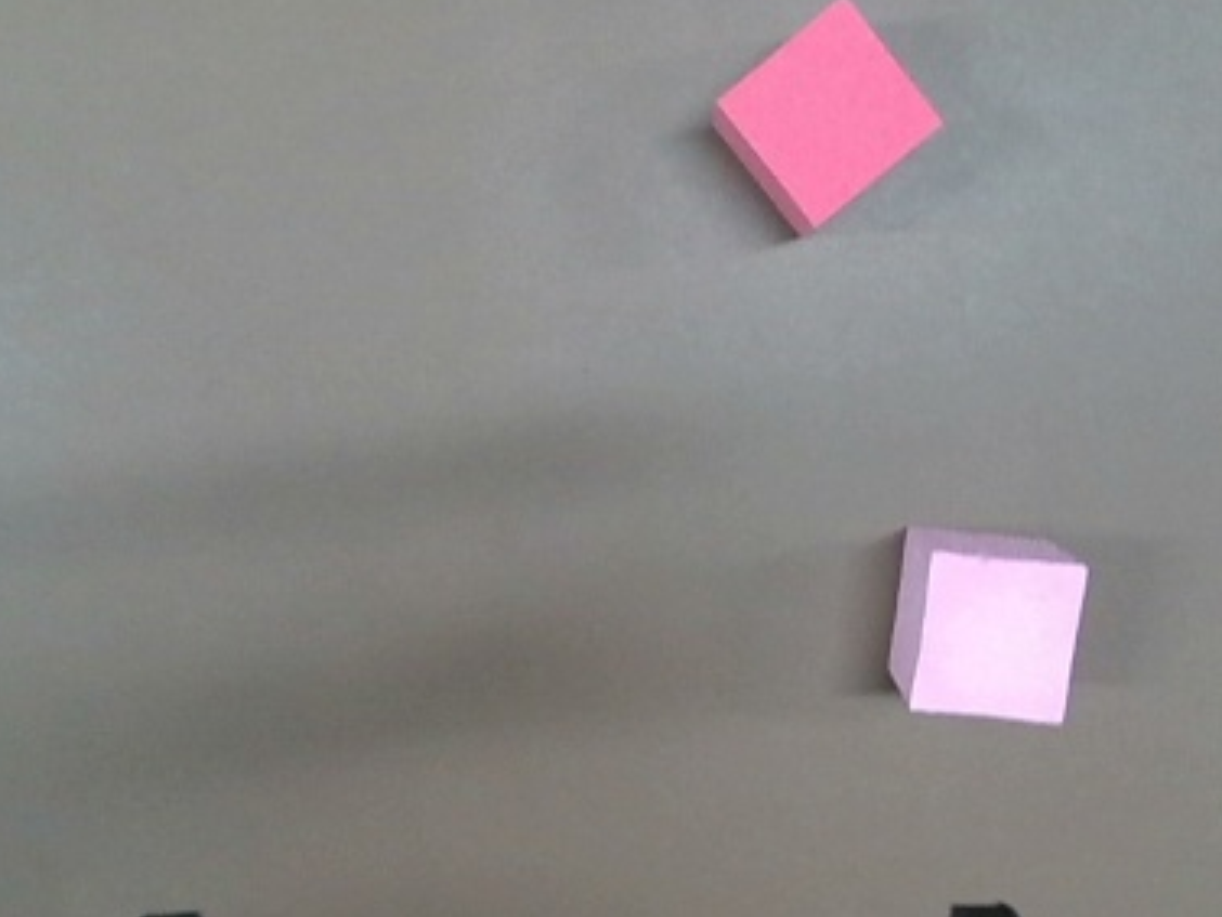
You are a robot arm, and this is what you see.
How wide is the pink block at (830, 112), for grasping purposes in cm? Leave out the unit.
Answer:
6.5
